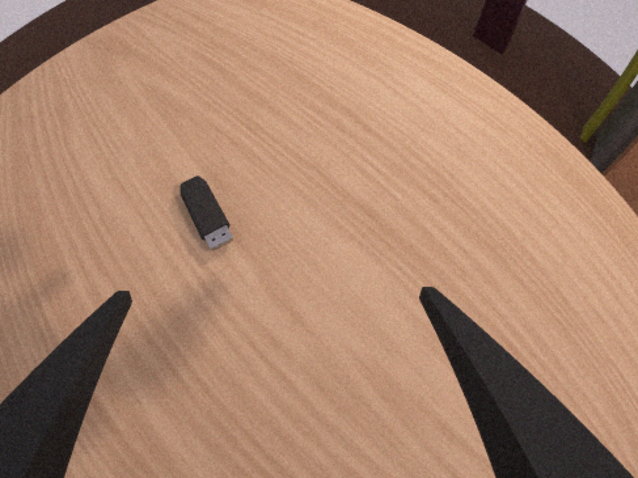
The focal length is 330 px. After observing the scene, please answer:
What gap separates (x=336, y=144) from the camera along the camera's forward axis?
21.4 cm

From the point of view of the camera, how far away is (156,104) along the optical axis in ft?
0.732

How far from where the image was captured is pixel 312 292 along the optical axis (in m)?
0.169

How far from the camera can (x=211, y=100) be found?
0.744 ft

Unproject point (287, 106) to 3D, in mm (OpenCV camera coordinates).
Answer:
(-22, -98, 227)

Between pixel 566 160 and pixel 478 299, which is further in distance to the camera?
pixel 566 160

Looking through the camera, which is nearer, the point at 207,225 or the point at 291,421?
the point at 291,421

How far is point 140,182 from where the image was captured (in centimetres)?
19.0

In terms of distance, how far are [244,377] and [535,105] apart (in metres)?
2.315

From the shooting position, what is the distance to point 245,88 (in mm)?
235

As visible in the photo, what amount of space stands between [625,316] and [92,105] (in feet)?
1.585

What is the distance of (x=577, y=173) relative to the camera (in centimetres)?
22.9

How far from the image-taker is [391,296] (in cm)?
17.1

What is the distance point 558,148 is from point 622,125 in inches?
74.31

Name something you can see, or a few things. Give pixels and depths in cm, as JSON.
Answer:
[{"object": "plug", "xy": [206, 212], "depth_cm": 17.5}]

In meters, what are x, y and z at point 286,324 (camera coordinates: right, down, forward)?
(-0.016, 0.043, 0.161)

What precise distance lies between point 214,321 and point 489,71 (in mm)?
2333

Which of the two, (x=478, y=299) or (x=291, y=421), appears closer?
(x=291, y=421)
